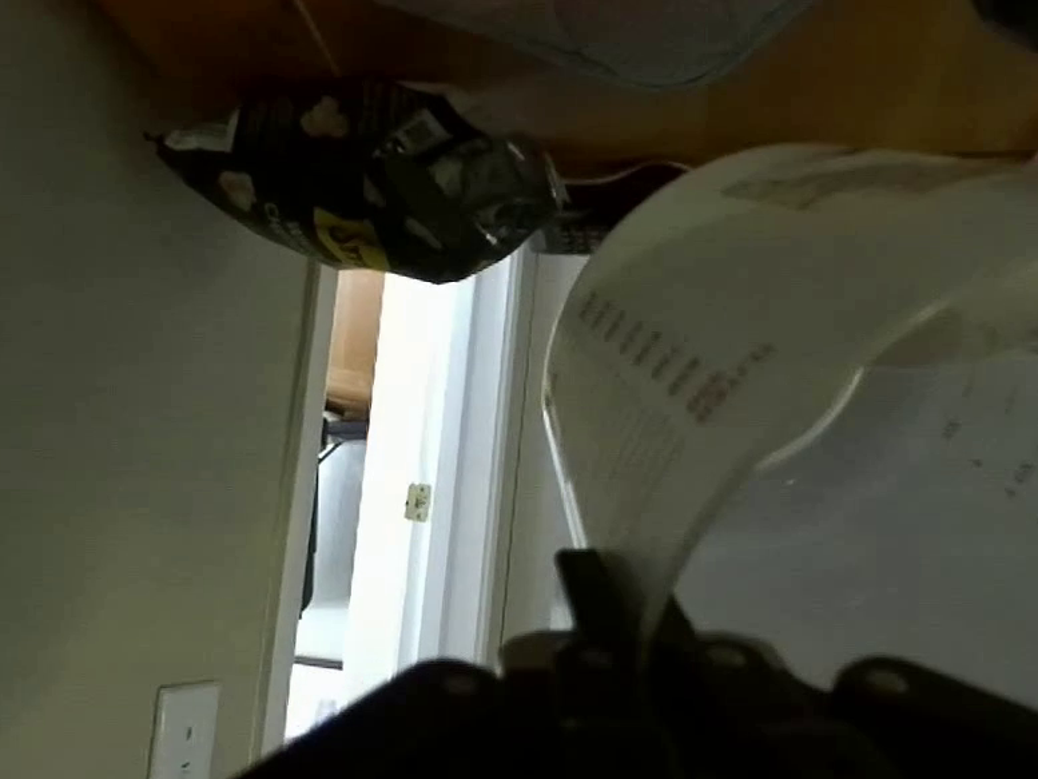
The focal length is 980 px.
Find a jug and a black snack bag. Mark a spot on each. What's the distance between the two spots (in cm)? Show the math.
Jug: at (1023, 536), depth ≈ 19.7 cm
Black snack bag: at (348, 165), depth ≈ 40.3 cm
Offset in the image plane ≈ 21.0 cm
Depth offset = 40.3 − 19.7 = 20.6 cm
Distance = √(offset in the image plane² + depth offset²) = √(21.0² + 20.6²) = 29.4 cm
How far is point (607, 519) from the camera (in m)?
0.15
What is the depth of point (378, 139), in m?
0.39
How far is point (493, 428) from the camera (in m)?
1.44
